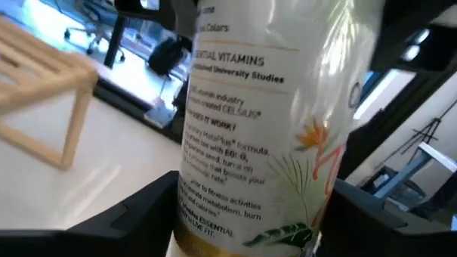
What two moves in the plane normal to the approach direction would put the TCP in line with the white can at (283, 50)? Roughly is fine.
1 centimetre right and 6 centimetres up
